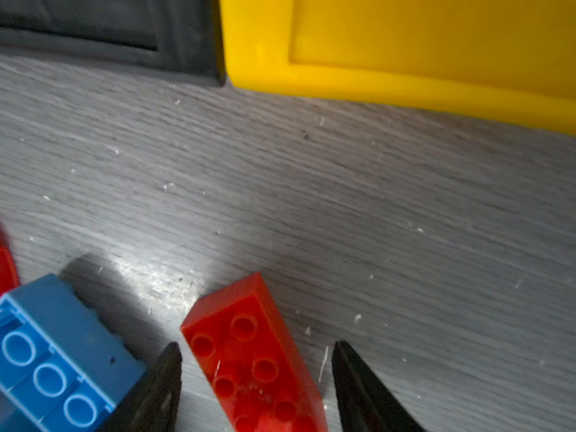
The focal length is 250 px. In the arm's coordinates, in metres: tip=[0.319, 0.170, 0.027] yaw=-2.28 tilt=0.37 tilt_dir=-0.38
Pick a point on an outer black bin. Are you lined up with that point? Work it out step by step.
Outer black bin: at (152, 30)
Going straight down, the gripper lands at: (257, 353)
Offset right in the image: about -0.021 m
Offset up in the image: about 0.094 m
Image right, in the arm's axes = (cos(yaw), sin(yaw)) = (cos(-2.28), sin(-2.28)) = (-0.651, -0.759)
Image up, in the arm's axes = (-sin(yaw), cos(yaw)) = (0.759, -0.651)
Move = offset right * image right + offset up * image up = -0.021 * (-0.651, -0.759) + 0.094 * (0.759, -0.651) = (0.085, -0.045) m
Goal = tip + move = (0.319, 0.170) + (0.085, -0.045) = (0.404, 0.125) m
Distance to move = sqrt(0.085^2 + (-0.045)^2) = 0.096 m
Lined up (within 0.02 m)? 0.096 >= 0.02, so no
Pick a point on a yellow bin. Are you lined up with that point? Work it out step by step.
Yellow bin: at (514, 55)
Going straight down, the gripper lands at: (257, 353)
Offset right in the image: about 0.058 m
Offset up in the image: about 0.086 m
Image right, in the arm's axes = (cos(yaw), sin(yaw)) = (cos(-2.28), sin(-2.28)) = (-0.651, -0.759)
Image up, in the arm's axes = (-sin(yaw), cos(yaw)) = (0.759, -0.651)
Move = offset right * image right + offset up * image up = 0.058 * (-0.651, -0.759) + 0.086 * (0.759, -0.651) = (0.028, -0.100) m
Goal = tip + move = (0.319, 0.170) + (0.028, -0.100) = (0.347, 0.070) m
Distance to move = sqrt(0.028^2 + (-0.100)^2) = 0.104 m
Lined up (within 0.02 m)? 0.104 >= 0.02, so no
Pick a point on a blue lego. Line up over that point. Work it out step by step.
Blue lego: at (41, 346)
Going straight down, the gripper lands at: (257, 353)
Offset right in the image: about -0.083 m
Offset up in the image: about 0.001 m
Image right, in the arm's axes = (cos(yaw), sin(yaw)) = (cos(-2.28), sin(-2.28)) = (-0.651, -0.759)
Image up, in the arm's axes = (-sin(yaw), cos(yaw)) = (0.759, -0.651)
Move = offset right * image right + offset up * image up = -0.083 * (-0.651, -0.759) + 0.001 * (0.759, -0.651) = (0.055, 0.062) m
Goal = tip + move = (0.319, 0.170) + (0.055, 0.062) = (0.374, 0.232) m
Distance to move = sqrt(0.055^2 + 0.062^2) = 0.083 m
Lined up to begin with (within 0.02 m)? 0.083 >= 0.02, so no
